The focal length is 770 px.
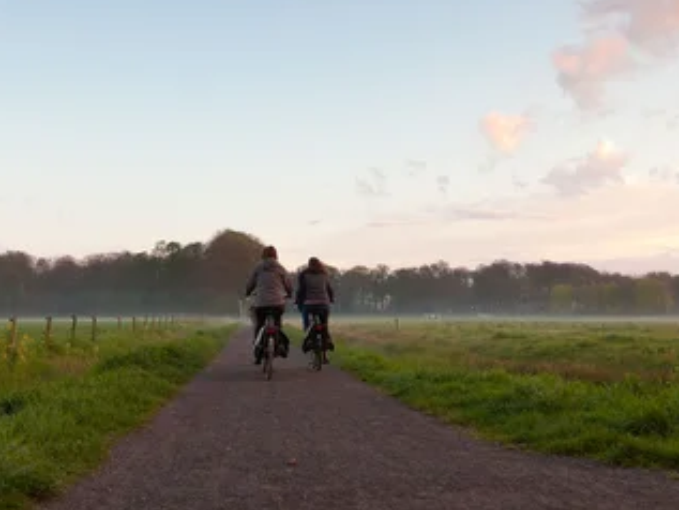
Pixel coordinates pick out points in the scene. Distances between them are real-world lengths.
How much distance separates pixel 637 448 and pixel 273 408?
18.1 feet

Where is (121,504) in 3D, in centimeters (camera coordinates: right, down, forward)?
(-169, 192, 600)

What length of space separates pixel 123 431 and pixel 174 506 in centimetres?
409

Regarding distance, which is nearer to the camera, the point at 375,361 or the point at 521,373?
the point at 521,373

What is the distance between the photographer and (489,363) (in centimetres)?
2108

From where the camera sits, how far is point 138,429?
32.9 feet

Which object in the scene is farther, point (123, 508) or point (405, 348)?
point (405, 348)

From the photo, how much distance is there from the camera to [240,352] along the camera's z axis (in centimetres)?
2931

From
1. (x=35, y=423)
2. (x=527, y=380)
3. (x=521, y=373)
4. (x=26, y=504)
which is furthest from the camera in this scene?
(x=521, y=373)

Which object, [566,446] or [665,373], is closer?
[566,446]

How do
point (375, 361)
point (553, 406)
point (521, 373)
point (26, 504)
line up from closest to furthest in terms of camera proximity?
point (26, 504)
point (553, 406)
point (521, 373)
point (375, 361)

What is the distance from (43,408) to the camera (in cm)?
948

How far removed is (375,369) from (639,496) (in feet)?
38.9

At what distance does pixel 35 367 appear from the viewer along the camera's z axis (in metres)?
16.8

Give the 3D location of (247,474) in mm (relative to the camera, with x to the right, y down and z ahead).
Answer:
(-849, 1986, 7126)

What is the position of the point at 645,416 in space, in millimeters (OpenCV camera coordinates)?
(3465, 1833, 9346)

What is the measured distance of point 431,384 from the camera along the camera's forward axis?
14.1 meters

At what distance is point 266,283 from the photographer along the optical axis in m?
16.7

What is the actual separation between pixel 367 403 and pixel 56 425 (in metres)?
5.64

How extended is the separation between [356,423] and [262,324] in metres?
7.01

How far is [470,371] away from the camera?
1616 centimetres

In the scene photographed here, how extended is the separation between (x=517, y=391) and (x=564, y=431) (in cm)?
259

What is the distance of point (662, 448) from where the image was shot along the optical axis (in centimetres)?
813
